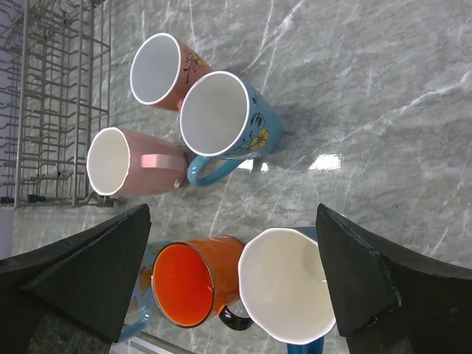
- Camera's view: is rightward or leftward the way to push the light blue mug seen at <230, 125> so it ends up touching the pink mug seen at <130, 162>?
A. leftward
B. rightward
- A. leftward
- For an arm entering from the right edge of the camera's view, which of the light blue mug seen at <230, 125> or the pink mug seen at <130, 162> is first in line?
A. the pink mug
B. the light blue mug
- B. the light blue mug
